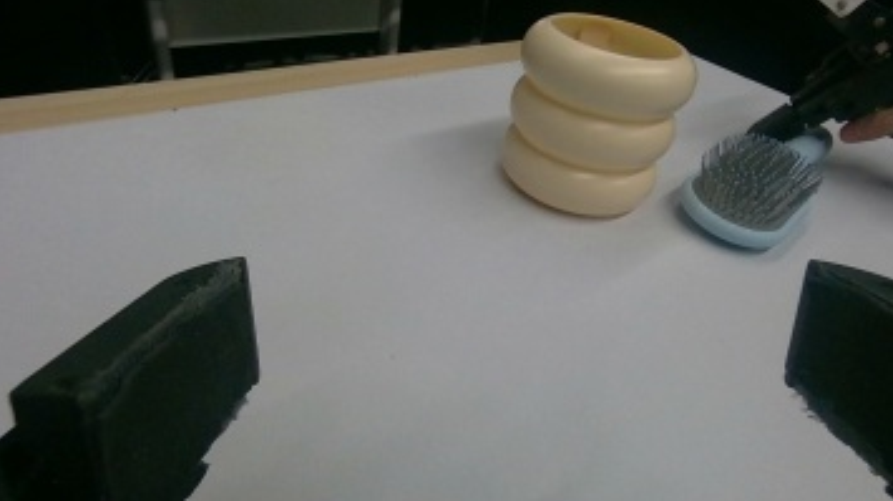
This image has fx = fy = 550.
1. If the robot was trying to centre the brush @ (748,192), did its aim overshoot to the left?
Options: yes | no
yes
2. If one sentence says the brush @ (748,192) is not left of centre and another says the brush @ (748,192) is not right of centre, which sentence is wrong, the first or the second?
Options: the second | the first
the second
